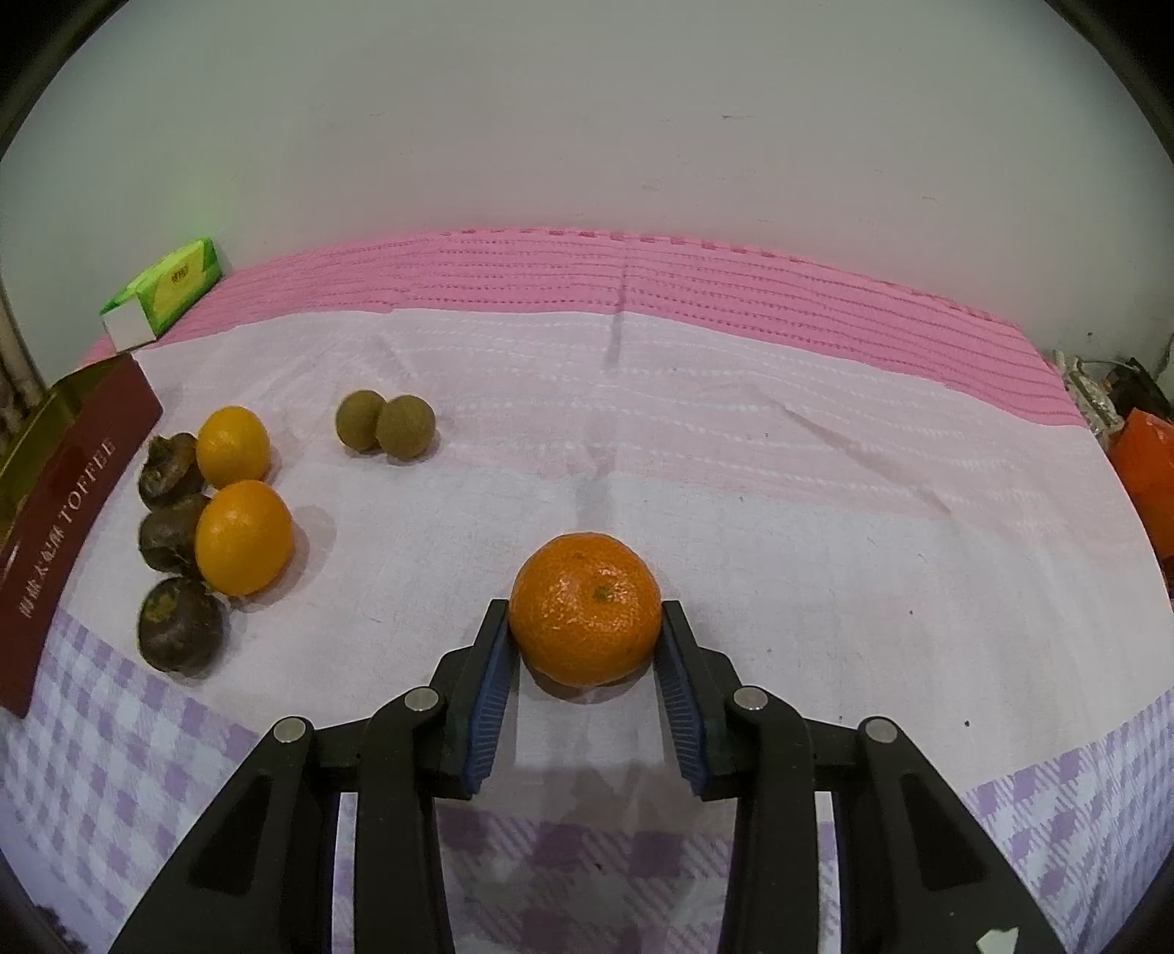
[request] Find the true width of the tangerine at 585,601. Report lengths in mm.
[reply] 37 millimetres.
